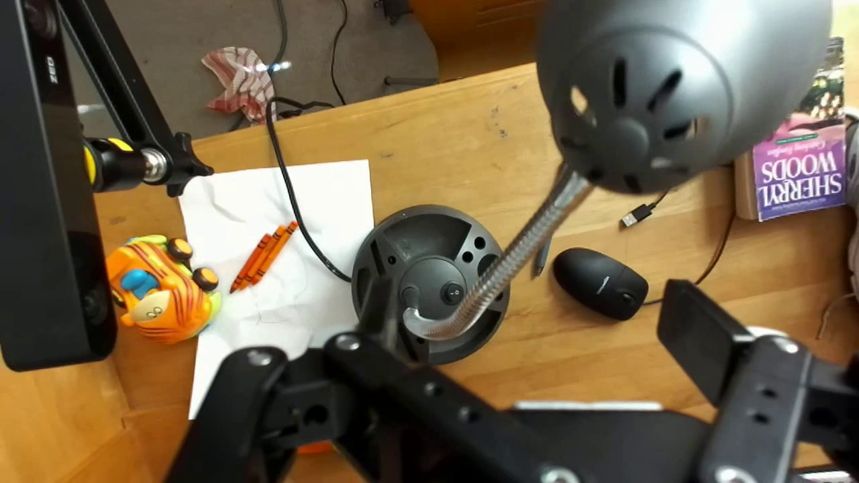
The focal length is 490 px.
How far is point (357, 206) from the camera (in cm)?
54.8
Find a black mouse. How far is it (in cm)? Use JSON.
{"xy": [600, 283], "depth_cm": 52.7}
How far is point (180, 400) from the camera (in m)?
0.584
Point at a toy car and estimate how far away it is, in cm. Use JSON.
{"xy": [164, 288], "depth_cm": 51.0}
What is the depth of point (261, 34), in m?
1.218
